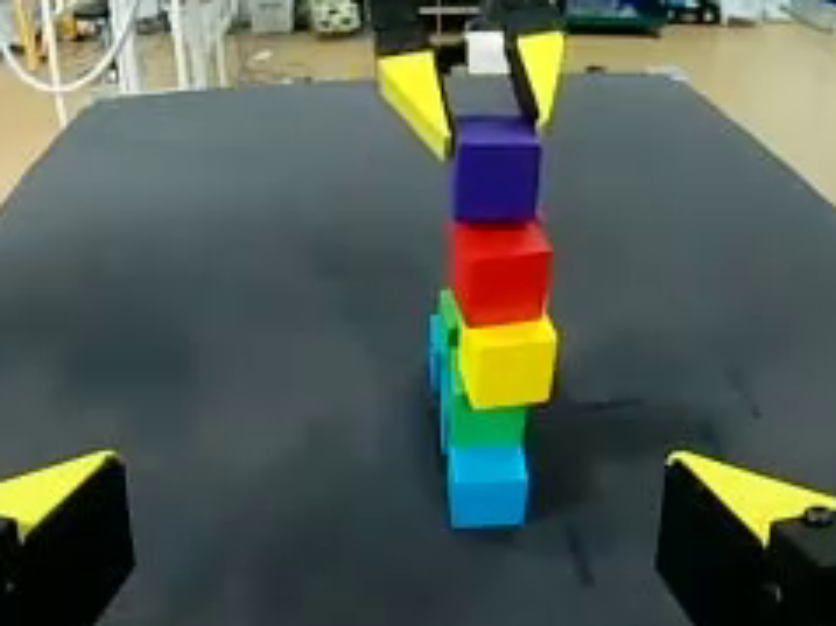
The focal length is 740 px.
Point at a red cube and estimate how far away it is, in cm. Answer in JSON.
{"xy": [505, 264], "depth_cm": 25.6}
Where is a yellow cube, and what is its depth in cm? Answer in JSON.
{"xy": [505, 354], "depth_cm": 26.2}
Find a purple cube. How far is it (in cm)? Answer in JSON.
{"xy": [494, 145], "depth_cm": 25.3}
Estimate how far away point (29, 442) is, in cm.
31.9
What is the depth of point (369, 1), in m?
0.296
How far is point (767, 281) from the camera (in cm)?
44.4
